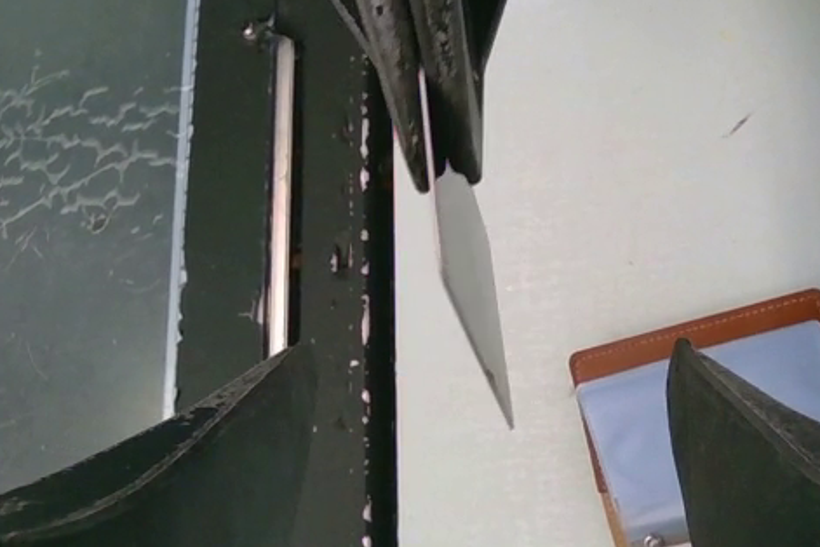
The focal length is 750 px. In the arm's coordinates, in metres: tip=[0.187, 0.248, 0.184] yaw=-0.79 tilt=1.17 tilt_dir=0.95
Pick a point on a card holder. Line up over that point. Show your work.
Card holder: pixel (775, 338)
Spot straight below the gripper: (641, 413)
Error right in the picture ≈ 0.051 m
Error up in the picture ≈ 0.026 m
Picture right, in the arm's axes = (cos(yaw), sin(yaw)) = (cos(-0.79), sin(-0.79)) = (0.704, -0.710)
Picture up, in the arm's axes = (-sin(yaw), cos(yaw)) = (0.710, 0.704)
Move = error right × picture right + error up × picture up = 0.051 × (0.704, -0.710) + 0.026 × (0.710, 0.704) = (0.054, -0.018) m
Target = tip + move = (0.187, 0.248) + (0.054, -0.018) = (0.241, 0.230) m
Distance to move = √(0.054² + (-0.018)²) = 0.057 m
Lined up before moving (within 0.02 m)? 0.057 ≥ 0.02, so no
